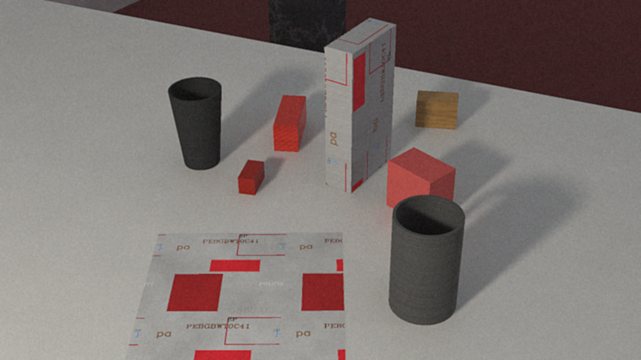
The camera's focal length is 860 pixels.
How far from the camera would you say the block located at x=251, y=177 is? A rough figure will do.
=> around 103cm
what is distance of the mug located at x=426, y=258 to the camera
A rough figure will do.
=> around 80cm
Need the closer of pixel x=432, y=324 and pixel x=300, y=183 to the camera.
=> pixel x=432, y=324
What's the depth of pixel x=104, y=51 in this frame? A rough figure will do.
=> around 139cm
